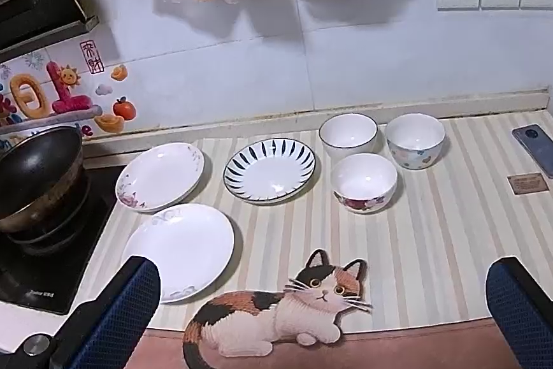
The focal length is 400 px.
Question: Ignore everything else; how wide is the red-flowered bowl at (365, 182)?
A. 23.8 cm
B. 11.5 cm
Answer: B

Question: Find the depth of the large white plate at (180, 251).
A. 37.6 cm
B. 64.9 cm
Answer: B

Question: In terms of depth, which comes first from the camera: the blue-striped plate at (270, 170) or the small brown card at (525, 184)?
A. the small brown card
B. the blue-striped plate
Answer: A

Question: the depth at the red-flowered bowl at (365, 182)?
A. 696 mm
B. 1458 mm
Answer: A

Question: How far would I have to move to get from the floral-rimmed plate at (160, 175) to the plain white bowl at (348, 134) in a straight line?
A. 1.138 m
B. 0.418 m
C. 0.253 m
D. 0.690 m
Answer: B

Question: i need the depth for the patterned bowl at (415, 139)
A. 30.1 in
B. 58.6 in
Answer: A

